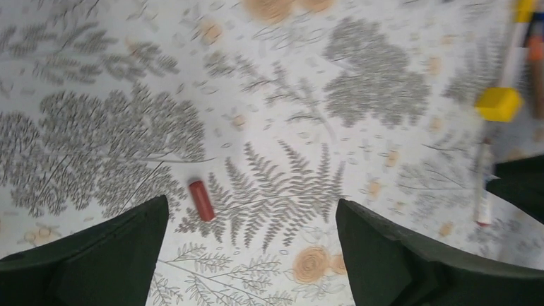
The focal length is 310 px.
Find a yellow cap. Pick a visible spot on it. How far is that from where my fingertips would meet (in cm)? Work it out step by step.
Where the fingertips would meet: at (250, 207), depth ≈ 14.9 cm
Yellow cap: at (497, 105), depth ≈ 30.4 cm
Forward = object depth - fingertip depth = 30.4 - 14.9 = 15.5 cm
Right of the fingertips ≈ 24.8 cm
Down from the fingertips ≈ -8.3 cm
Total distance = √(forward² + right² + down²) = √(15.5² + 24.8² + (-8.3)²) = 30.4 cm
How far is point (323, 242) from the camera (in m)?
0.296
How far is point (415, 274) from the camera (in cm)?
7.7
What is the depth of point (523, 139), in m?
0.368
